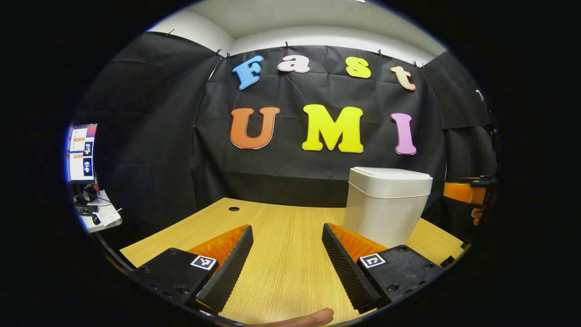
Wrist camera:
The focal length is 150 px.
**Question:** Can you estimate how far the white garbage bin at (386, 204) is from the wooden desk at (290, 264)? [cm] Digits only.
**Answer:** 27.0

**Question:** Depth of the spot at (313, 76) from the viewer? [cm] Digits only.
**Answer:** 71.2

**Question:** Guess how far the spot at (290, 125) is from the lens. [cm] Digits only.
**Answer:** 73.2

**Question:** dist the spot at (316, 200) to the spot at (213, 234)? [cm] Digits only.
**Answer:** 51.1

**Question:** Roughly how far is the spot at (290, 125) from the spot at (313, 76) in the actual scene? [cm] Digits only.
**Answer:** 40.1

